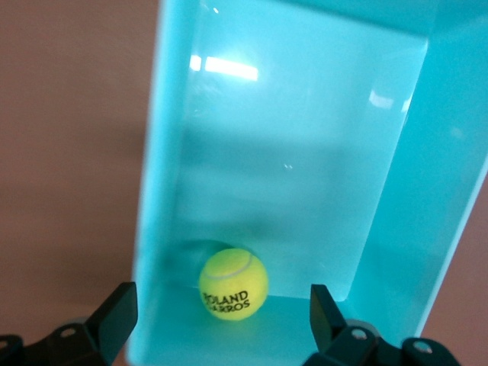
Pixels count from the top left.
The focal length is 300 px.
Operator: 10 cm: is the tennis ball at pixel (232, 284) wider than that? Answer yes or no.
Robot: no
